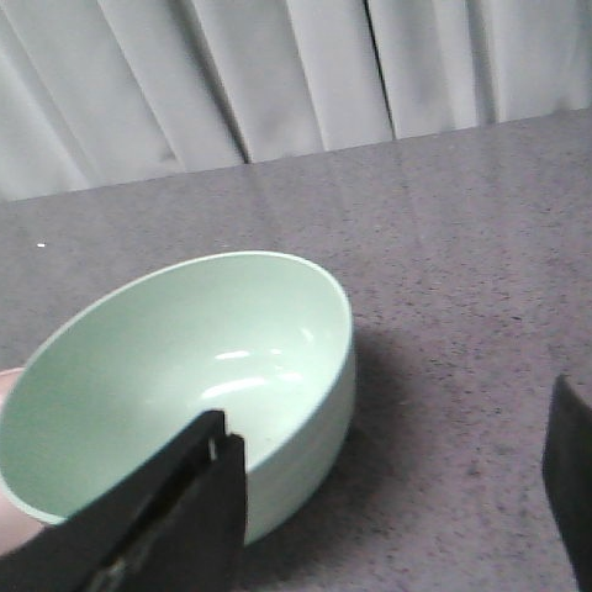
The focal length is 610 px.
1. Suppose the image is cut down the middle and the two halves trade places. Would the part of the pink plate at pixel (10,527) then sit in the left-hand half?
no
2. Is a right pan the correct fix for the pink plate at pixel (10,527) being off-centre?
no
